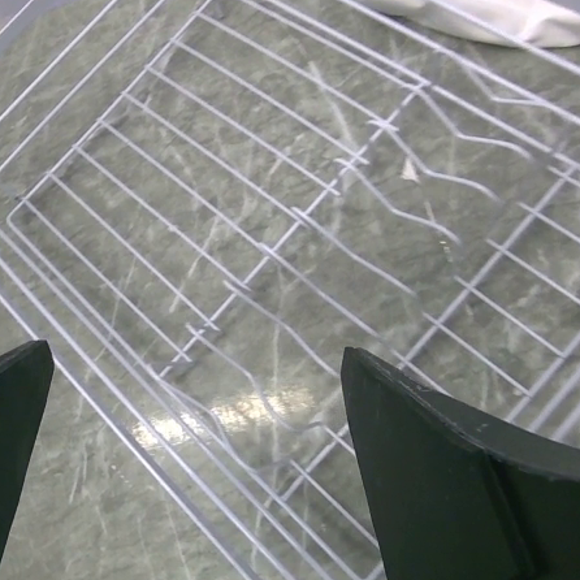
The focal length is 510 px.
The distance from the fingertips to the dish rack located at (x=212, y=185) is 265 mm.
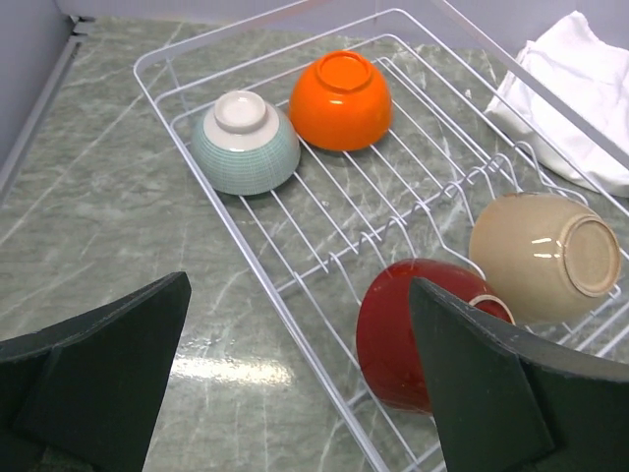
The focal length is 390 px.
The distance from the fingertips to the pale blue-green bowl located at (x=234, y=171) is 230 mm.
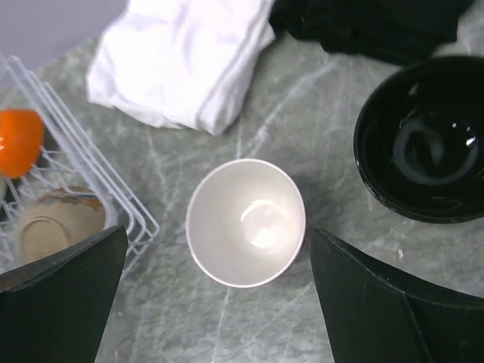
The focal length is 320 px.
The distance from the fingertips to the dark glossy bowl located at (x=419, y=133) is 200 mm.
